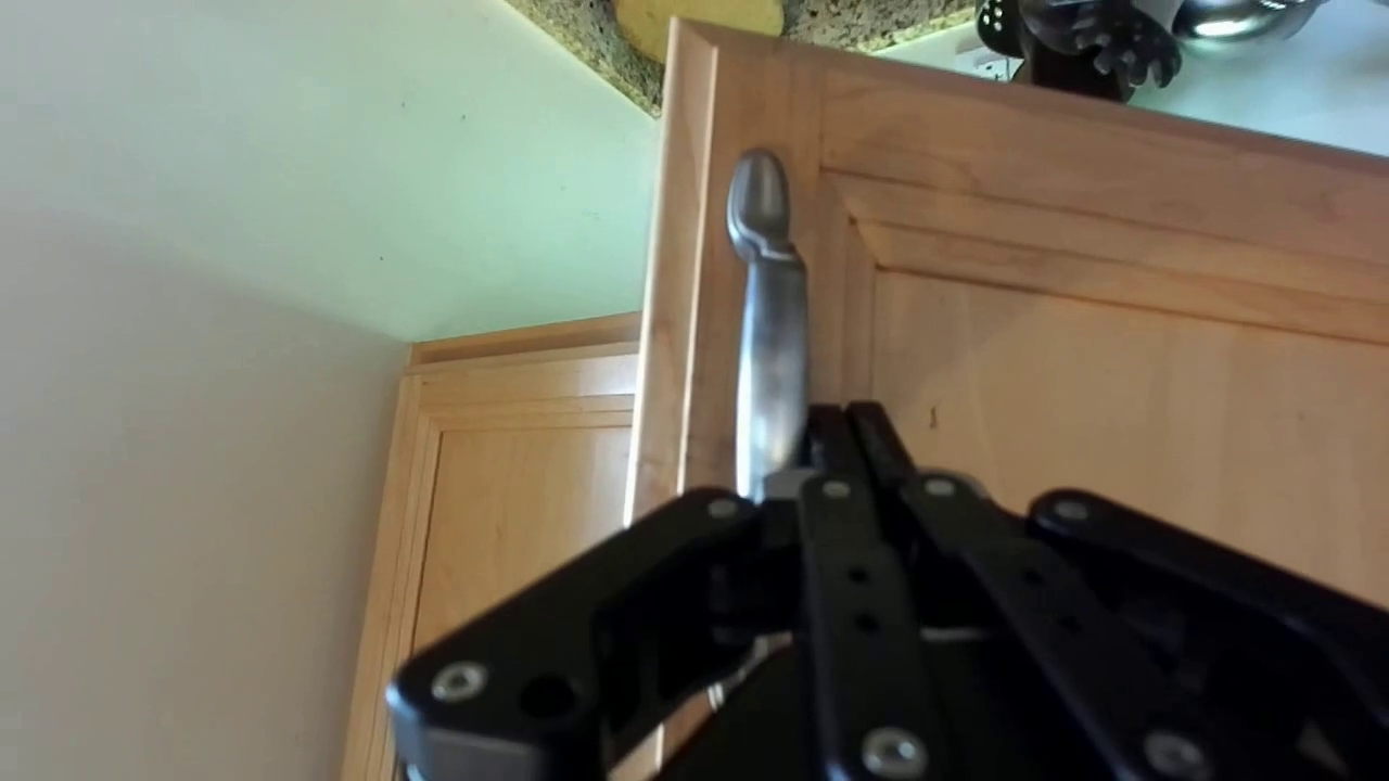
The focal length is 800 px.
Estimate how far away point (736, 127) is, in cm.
18.0
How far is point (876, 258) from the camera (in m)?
0.190
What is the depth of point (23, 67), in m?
0.520
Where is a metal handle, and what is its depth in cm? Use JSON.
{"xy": [773, 335], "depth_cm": 16.0}
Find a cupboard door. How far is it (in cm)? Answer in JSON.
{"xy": [1085, 359], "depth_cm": 20.1}
